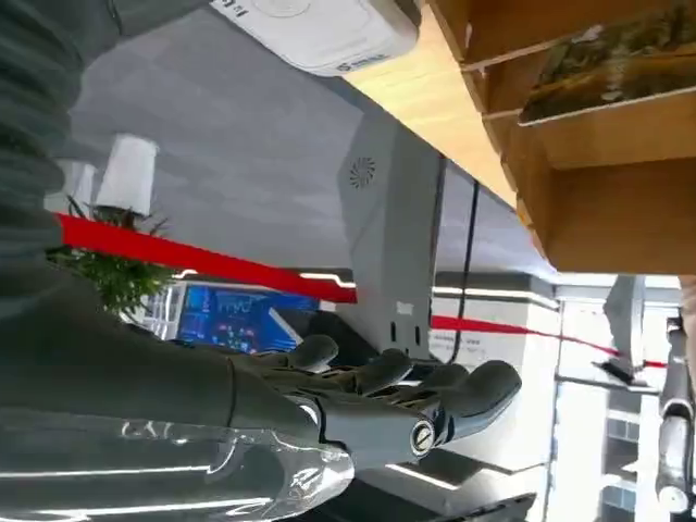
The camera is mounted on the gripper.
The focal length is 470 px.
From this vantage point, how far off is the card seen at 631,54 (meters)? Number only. 0.13
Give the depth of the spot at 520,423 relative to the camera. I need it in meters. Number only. 4.59
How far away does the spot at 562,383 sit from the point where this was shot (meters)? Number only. 4.89
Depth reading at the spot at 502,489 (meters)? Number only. 4.52
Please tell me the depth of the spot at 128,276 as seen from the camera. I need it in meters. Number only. 2.63
